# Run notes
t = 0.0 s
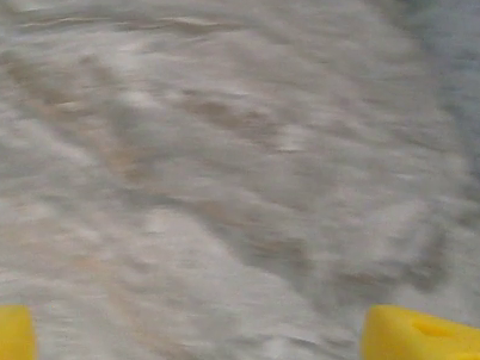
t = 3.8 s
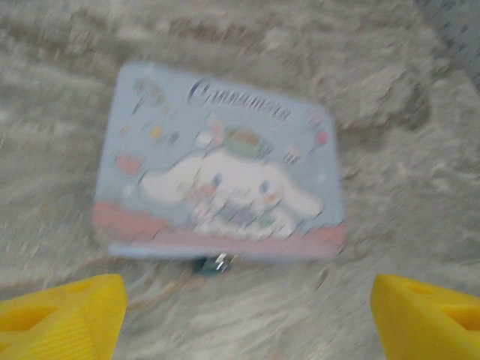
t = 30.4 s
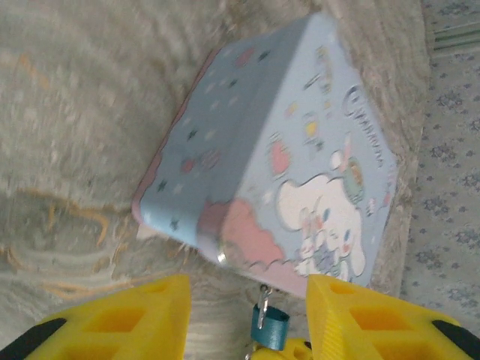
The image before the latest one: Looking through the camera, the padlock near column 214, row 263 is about 25 cm away.
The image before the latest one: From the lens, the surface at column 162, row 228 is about 18 cm away.
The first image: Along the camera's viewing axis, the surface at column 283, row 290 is 41 cm out.
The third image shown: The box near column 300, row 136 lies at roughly 13 cm from the camera.
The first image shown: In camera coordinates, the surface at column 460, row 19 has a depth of 72 cm.
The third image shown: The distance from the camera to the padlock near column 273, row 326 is 19 cm.
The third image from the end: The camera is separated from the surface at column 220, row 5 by 48 cm.
